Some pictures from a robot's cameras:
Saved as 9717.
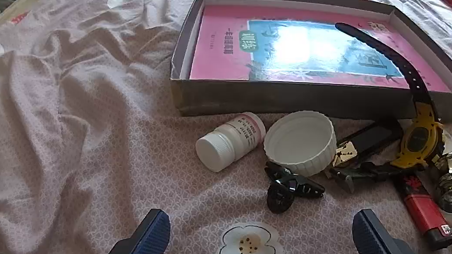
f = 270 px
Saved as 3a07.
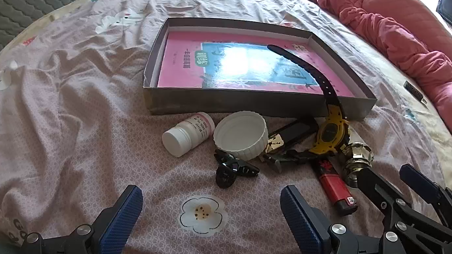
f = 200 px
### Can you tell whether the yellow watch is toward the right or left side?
right

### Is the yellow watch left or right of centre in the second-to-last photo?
right

